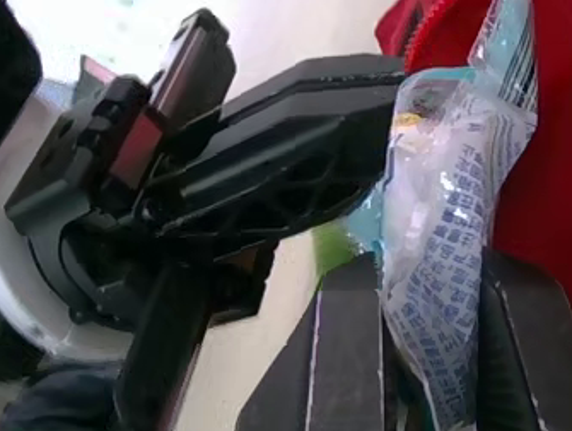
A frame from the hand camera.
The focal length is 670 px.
Prompt: In the actual world, pixel column 352, row 291 is how far from pixel column 359, row 113? Reply in plain English.
Response: About 5.5 cm, straight-line.

Prompt: how far is it pixel column 313, row 194 to pixel column 16, row 202
Reply in plain English.
Response: The distance is about 7.0 cm.

Prompt: What's the distance between pixel column 427, row 38 and pixel column 451, row 101? Reply in plain English.
Response: Estimated: 2.7 cm.

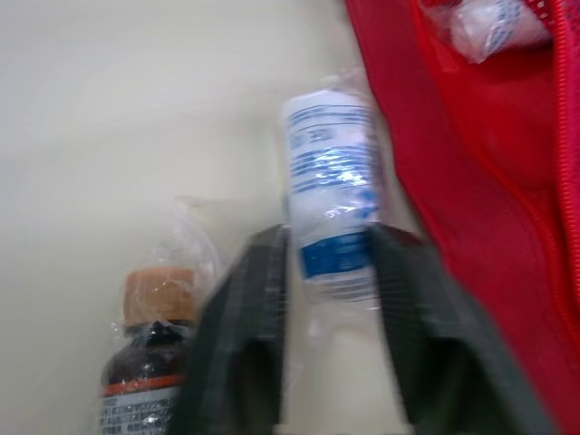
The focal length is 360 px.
Prompt: In the actual world, the wrapped roll near column 331, row 180 is how far from the small brown bottle near column 145, row 362? Reply in plain English.
Response: About 6.8 cm, straight-line.

Prompt: how far is it pixel column 442, row 244 to pixel column 212, row 246
Reply in plain English.
Response: The distance is about 7.6 cm.

Prompt: What's the distance between pixel column 343, row 105 and pixel column 546, row 282? Reply in plain English.
Response: Estimated: 8.0 cm.

